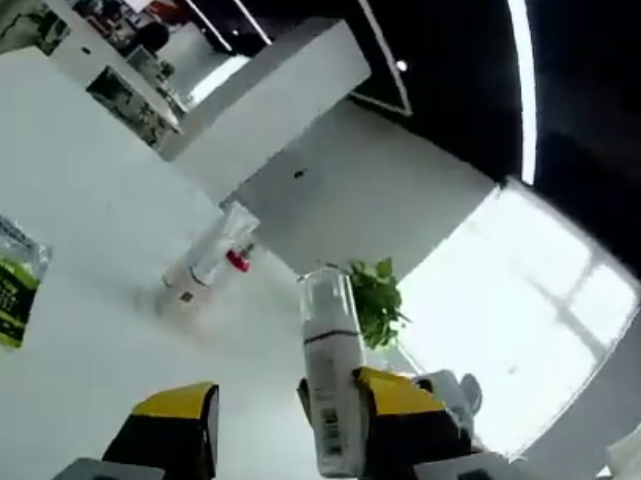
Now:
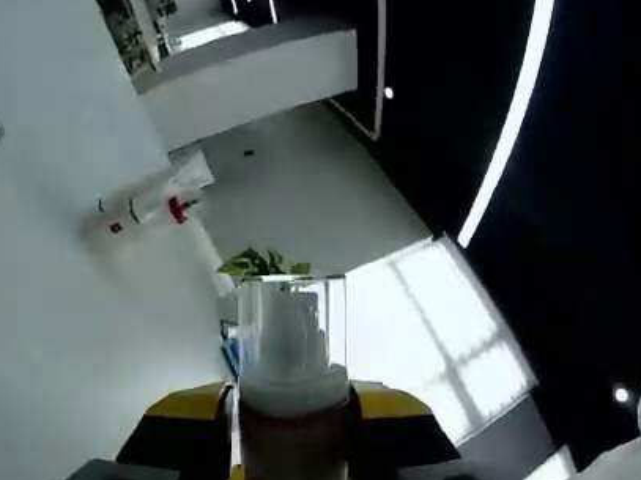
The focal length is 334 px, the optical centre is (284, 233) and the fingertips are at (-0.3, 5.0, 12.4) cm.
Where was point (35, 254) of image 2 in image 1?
[117, 344]
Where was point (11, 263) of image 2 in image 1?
[97, 359]
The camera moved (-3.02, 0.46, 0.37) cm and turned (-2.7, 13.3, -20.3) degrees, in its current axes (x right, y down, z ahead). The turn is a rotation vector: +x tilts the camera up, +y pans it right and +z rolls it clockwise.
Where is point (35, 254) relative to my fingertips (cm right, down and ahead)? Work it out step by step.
Match in image 1: (117, 344)
Lens distortion: too large to triangulate
Estimated depth ≈ 25.2 cm
Right of the camera ≈ -23.7 cm
Down from the camera ≈ 2.0 cm
Offset = (right, down, depth) − fingertips = (-23.7, 2.0, 25.2) − (-0.3, 5.0, 12.4) = (-23.4, -3.0, 12.8) cm
Would closing now pinch that exact spot? no
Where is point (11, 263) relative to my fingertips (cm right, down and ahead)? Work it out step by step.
Match in image 1: (97, 359)
Lens distortion: too large to triangulate
Estimated depth ≈ 21.1 cm
Right of the camera ≈ -23.0 cm
Down from the camera ≈ 2.5 cm
Offset = (right, down, depth) − fingertips = (-23.0, 2.5, 21.1) − (-0.3, 5.0, 12.4) = (-22.7, -2.5, 8.7) cm
Would closing now pinch that exact spot? no
